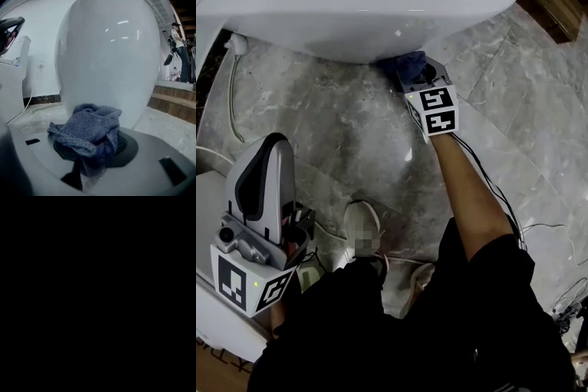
Input: Out of pixel (50, 118) and pixel (53, 81), which is closer in?
A. pixel (53, 81)
B. pixel (50, 118)
Output: B
Input: Checking: how far is pixel (49, 106) from my camera right now?
A. 18 inches
B. 29 inches
C. 11 inches
D. 7 inches
Output: A
Input: Which of pixel (54, 109) and pixel (55, 70) is at the front, depth-wise?
A. pixel (55, 70)
B. pixel (54, 109)
Output: B
Input: Need to know the nearer one: pixel (56, 104) or pixel (51, 114).
A. pixel (56, 104)
B. pixel (51, 114)
Output: B
Input: I'm wondering how far pixel (55, 70) is from pixel (54, 109).
A. 16 inches
B. 32 inches
Output: A
Input: Could you tell me how far apart pixel (51, 114) and pixel (53, 81) really are?
A. 21 inches
B. 14 inches
Output: B
